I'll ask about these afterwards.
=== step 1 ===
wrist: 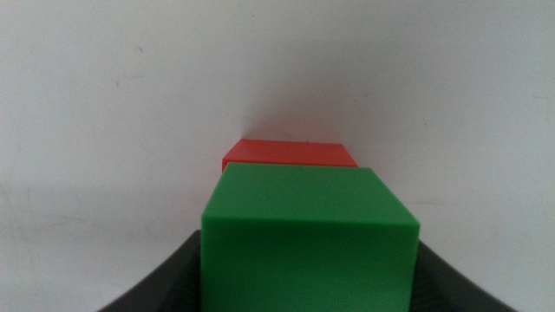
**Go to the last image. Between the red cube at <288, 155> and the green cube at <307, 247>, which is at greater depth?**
Between the red cube at <288, 155> and the green cube at <307, 247>, the greater distance from the camera belongs to the red cube.

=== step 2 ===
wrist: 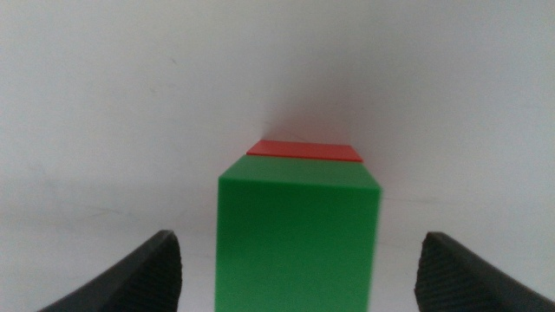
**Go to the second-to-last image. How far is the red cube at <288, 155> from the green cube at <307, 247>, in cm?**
The 3D distance between the red cube at <288, 155> and the green cube at <307, 247> comes to 6.8 cm.

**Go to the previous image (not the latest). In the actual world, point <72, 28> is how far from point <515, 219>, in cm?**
Point <72, 28> and point <515, 219> are 22.9 cm apart.

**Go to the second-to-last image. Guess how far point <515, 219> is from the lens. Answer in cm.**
Point <515, 219> sits 19.1 cm from the camera.

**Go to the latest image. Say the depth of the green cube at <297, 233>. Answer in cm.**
The distance between the camera and the green cube at <297, 233> comes out to 12.0 cm.

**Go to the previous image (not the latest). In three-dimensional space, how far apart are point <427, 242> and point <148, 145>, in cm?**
The estimated distance from point <148, 145> to point <427, 242> is 14.5 cm.

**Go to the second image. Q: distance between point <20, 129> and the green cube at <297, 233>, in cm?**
Point <20, 129> and the green cube at <297, 233> are 18.0 cm apart.

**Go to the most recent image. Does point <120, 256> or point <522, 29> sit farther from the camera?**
Between point <120, 256> and point <522, 29>, the more distant from the lens is point <120, 256>.

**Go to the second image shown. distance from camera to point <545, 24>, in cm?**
The camera is separated from point <545, 24> by 19.0 cm.

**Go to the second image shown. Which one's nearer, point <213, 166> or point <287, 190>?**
Between point <287, 190> and point <213, 166>, the nearer to the camera turns out to be point <287, 190>.

